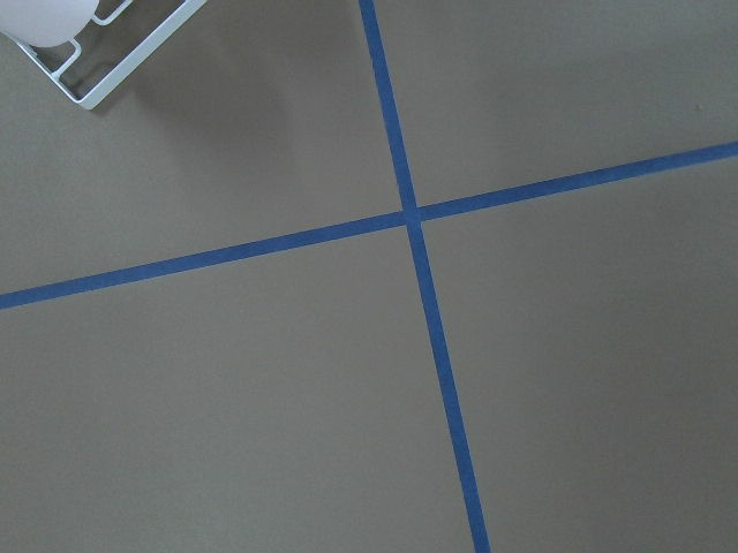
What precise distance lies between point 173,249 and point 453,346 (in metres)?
0.201

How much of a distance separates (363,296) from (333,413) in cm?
8.0

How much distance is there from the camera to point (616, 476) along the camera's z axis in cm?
35.2

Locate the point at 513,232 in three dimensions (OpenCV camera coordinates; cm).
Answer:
(9.7, -3.2, 35.9)

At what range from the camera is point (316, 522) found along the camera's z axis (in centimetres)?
35.6

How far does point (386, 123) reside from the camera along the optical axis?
36.5 cm

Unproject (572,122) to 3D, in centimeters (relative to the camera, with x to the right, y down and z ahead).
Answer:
(13.7, -10.6, 36.1)

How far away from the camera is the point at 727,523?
1.142 feet

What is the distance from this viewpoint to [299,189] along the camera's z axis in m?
0.365

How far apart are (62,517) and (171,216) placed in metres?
0.218

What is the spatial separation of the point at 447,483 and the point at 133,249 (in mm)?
264

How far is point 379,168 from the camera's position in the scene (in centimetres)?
36.3

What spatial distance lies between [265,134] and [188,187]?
0.064 m

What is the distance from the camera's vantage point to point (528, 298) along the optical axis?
35.7 cm

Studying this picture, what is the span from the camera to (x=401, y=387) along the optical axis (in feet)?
1.173

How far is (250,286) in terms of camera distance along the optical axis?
0.363 metres

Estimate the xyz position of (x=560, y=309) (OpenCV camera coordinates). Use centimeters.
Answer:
(12.7, 2.0, 35.7)

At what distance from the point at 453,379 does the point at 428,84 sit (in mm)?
200
